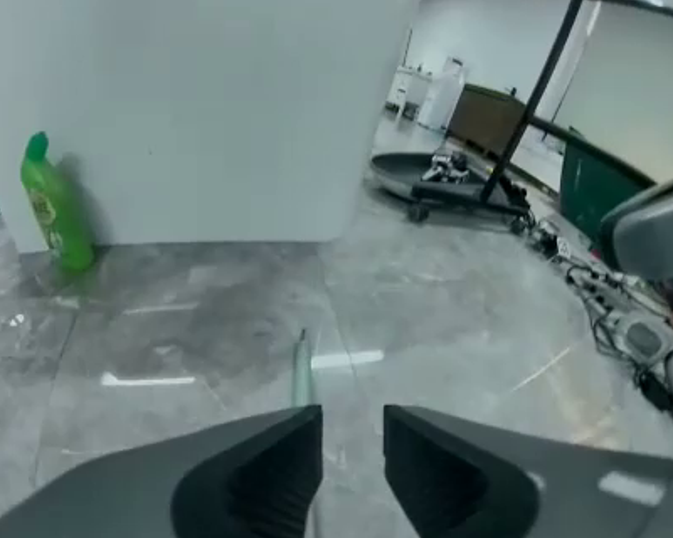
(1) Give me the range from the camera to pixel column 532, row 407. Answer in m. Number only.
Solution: 0.313
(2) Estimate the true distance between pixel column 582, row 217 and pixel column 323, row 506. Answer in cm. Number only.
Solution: 225.3
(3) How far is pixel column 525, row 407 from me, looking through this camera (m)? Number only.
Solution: 0.314
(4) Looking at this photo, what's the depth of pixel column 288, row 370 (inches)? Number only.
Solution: 12.1
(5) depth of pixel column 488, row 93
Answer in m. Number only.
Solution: 2.178
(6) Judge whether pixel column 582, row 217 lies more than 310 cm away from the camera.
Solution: no
